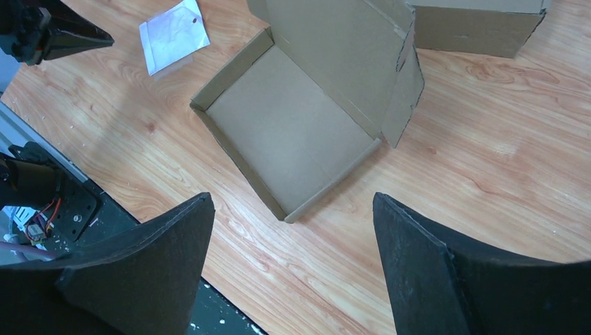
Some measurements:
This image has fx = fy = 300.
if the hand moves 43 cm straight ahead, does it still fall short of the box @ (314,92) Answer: No
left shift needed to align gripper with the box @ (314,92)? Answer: No
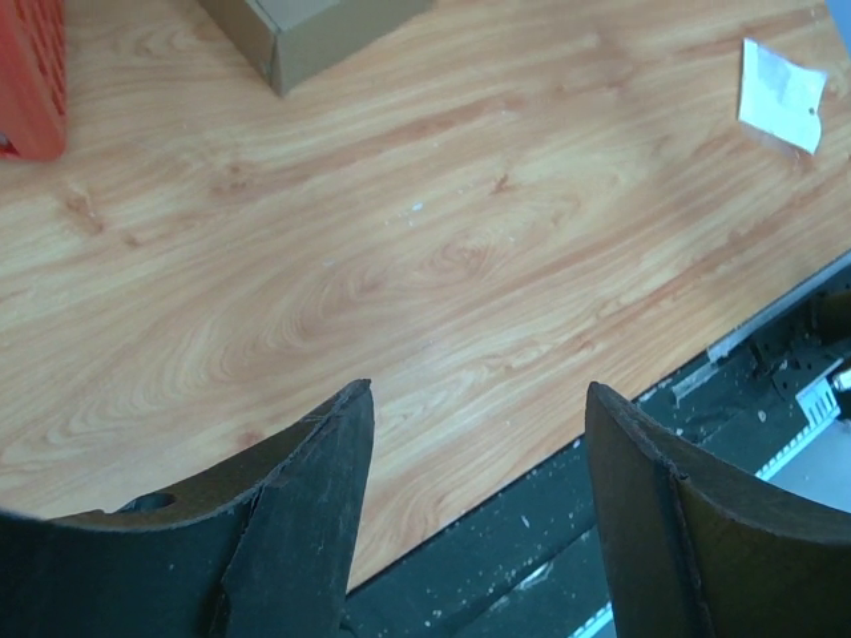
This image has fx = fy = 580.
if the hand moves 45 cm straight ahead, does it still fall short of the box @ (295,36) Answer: No
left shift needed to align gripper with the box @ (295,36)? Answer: Yes
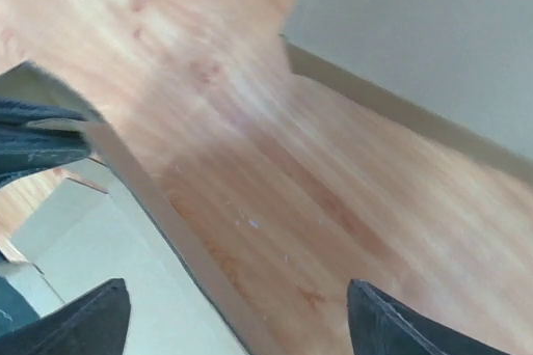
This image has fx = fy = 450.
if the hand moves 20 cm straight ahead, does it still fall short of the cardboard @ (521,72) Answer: No
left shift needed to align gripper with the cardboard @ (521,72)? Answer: No
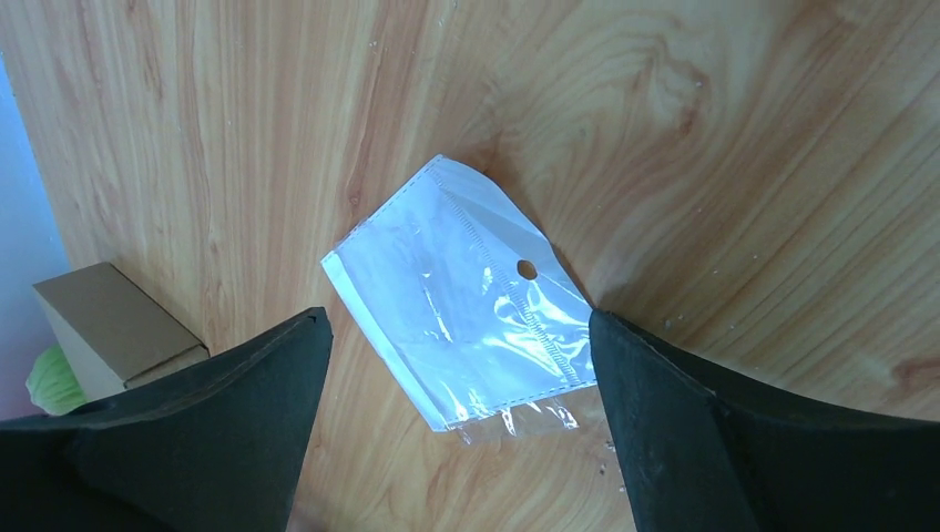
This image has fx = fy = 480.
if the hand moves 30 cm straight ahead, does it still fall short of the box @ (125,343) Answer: No
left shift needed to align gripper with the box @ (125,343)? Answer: Yes
